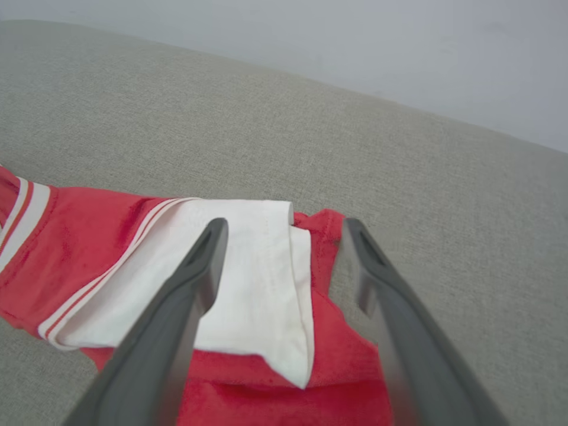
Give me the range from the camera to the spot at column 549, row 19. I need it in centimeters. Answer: 40.2 centimeters
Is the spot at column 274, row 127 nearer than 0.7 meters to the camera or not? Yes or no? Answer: yes
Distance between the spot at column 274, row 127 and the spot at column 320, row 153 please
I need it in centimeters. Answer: 6.1 centimeters
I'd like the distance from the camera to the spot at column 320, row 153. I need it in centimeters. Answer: 29.2 centimeters
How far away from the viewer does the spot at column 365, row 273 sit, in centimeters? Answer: 8.4 centimeters
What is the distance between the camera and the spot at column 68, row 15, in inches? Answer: 27.0 inches
